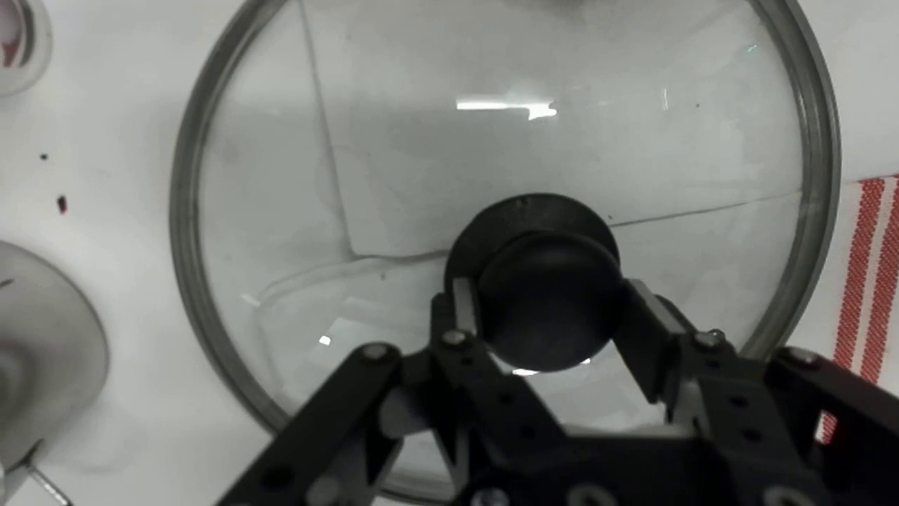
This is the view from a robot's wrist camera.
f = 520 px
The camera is 0.20 m above the table.
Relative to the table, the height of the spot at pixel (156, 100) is 0.00 m.
